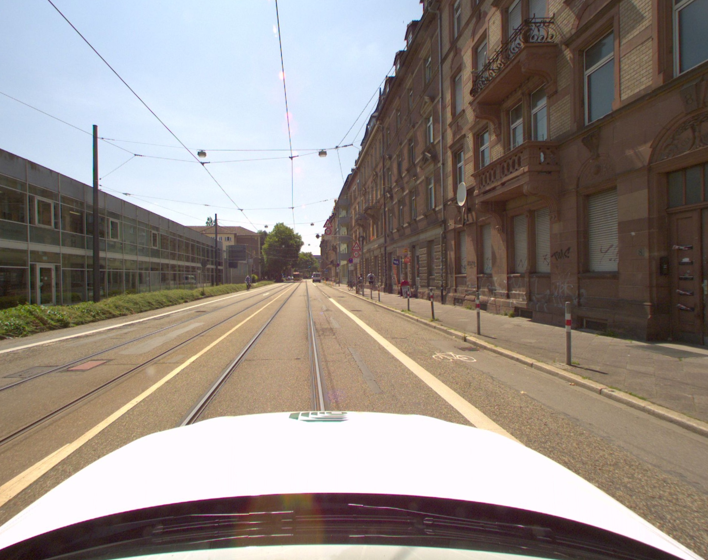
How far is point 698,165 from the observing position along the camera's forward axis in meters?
7.27

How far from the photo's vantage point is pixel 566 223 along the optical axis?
1010 centimetres

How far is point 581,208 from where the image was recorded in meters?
9.72

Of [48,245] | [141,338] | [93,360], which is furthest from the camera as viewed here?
[48,245]

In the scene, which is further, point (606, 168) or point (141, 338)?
point (606, 168)

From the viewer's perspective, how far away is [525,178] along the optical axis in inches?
410

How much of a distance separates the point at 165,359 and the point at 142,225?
1009 inches

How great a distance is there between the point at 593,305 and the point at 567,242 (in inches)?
68.6

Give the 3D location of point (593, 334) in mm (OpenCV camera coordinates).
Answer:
(5298, 1206, 8737)

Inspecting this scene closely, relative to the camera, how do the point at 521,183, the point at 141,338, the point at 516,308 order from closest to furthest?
the point at 141,338
the point at 521,183
the point at 516,308

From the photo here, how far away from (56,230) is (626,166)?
22791 mm

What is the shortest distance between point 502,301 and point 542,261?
2.07 metres

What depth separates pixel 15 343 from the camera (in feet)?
25.3

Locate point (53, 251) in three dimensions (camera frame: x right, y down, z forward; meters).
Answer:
(-16.38, -1.51, 17.62)

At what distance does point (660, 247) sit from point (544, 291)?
136 inches

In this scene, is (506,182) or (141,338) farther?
(506,182)

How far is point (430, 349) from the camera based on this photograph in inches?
304

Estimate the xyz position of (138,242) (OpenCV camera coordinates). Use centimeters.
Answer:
(-1700, -293, 2620)

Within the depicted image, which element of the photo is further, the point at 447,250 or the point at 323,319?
the point at 447,250

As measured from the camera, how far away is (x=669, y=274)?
7858 millimetres

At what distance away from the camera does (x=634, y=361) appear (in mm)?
6341

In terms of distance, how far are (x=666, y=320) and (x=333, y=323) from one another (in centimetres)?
769

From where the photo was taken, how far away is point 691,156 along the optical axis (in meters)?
7.12
